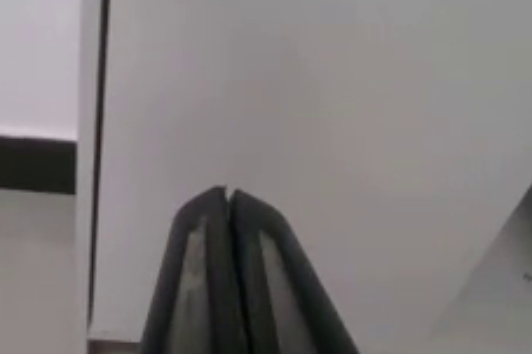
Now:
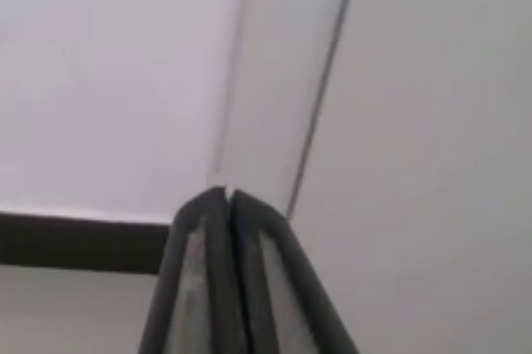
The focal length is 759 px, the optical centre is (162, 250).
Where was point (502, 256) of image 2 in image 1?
[355, 211]
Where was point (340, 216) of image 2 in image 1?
[143, 162]
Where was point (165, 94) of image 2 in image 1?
out of view
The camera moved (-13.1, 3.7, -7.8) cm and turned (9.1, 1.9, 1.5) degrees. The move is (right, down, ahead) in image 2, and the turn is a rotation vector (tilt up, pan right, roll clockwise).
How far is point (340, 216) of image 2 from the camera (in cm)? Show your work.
Same point in image 1: (143, 162)
Lens distortion: small
With the camera's turn undone = (143, 162) rotated by (-9.1, -1.9, -1.5) degrees = (117, 284)
Shift in x = 117 - 340 = -223 px
Pixels from centre = 117 - 162 = -45 px
Depth = (focal length · move right - pixels from centre · move ahead) / shift = (759 · (-13.1) - (-45) · (-7.8)) / (-223) = (-9942.9 - 351) / (-223) = -10293.9 / (-223) = 46.2 cm
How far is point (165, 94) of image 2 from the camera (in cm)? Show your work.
Same point in image 1: out of view, so can't triangulate
Depth by eye ≈ 67.3 cm
